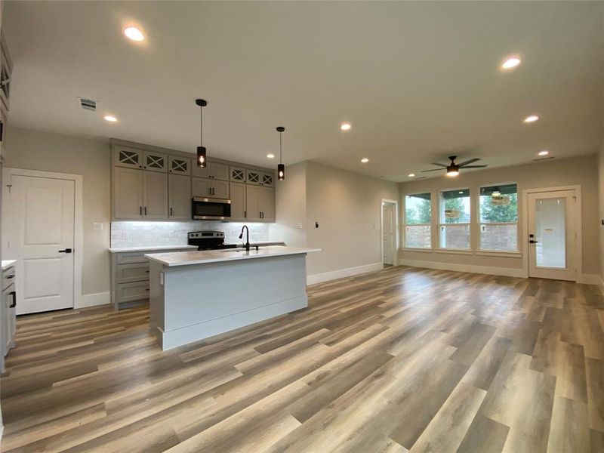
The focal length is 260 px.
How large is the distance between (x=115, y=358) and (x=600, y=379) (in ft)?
14.3

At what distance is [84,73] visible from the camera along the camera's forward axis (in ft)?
8.34

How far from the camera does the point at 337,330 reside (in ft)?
10.5

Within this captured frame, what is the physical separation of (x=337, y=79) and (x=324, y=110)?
27.0 inches

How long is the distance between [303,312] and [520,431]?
2.59 m

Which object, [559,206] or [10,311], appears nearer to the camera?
[10,311]

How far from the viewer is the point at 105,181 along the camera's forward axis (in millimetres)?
4492

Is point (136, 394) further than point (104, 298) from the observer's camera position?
No

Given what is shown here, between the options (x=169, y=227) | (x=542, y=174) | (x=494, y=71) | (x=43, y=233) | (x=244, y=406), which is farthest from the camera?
(x=542, y=174)

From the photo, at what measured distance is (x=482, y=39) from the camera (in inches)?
83.6

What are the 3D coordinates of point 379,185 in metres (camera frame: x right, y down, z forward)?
(2.33, -1.24, 7.77)

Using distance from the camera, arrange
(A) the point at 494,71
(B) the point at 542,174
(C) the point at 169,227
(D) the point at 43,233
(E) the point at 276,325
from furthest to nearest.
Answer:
(B) the point at 542,174 → (C) the point at 169,227 → (D) the point at 43,233 → (E) the point at 276,325 → (A) the point at 494,71

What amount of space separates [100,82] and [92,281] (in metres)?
3.26

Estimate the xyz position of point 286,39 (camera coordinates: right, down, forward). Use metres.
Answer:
(-0.13, -1.53, 2.11)

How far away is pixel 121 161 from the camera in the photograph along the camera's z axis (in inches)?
175

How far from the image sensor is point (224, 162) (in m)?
5.68

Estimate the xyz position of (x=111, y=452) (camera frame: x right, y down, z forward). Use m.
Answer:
(-1.10, 1.31, 1.49)

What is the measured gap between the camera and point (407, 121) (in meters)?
3.72

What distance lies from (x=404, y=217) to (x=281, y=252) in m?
6.21

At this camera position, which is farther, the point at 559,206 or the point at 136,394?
the point at 559,206

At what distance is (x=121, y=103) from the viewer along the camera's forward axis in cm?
312

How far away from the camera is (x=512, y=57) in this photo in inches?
92.0

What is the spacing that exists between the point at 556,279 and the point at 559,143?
3.27m
